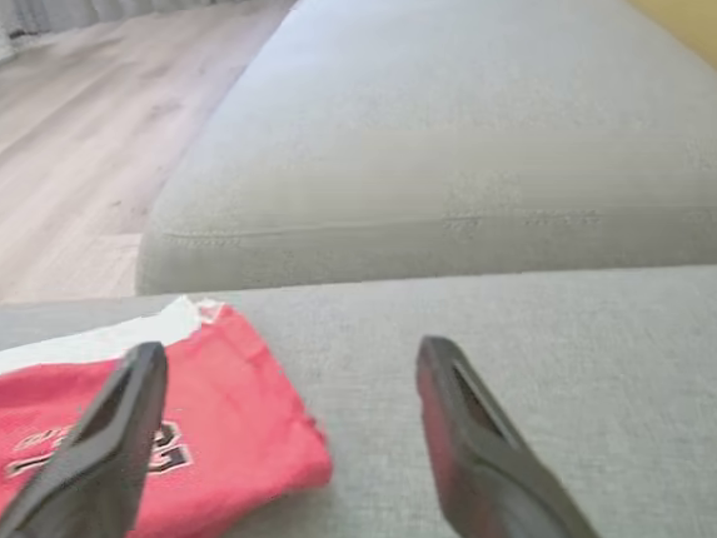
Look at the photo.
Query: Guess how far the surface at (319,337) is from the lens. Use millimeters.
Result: Approximately 300 millimeters.
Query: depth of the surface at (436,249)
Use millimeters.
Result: Approximately 473 millimeters.
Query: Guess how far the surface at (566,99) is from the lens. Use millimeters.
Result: Approximately 562 millimeters.
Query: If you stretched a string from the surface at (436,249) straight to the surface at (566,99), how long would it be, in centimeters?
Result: Approximately 19.8 centimeters.
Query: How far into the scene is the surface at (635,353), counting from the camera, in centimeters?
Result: Approximately 27.2 centimeters.
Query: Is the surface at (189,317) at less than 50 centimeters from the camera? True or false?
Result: True.
